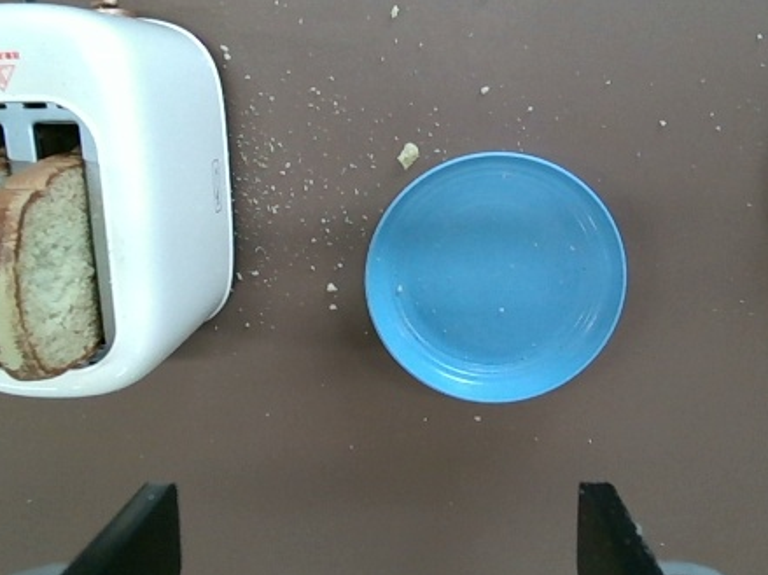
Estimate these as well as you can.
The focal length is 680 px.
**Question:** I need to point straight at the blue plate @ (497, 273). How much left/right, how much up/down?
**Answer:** Right 6.7 cm, then up 0.5 cm

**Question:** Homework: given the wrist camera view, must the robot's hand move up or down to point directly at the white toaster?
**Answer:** Up

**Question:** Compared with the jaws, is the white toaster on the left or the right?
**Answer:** Left

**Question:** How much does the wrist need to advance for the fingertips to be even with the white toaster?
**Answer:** 19.8 cm

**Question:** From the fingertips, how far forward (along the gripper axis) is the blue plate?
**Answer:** 37.1 cm

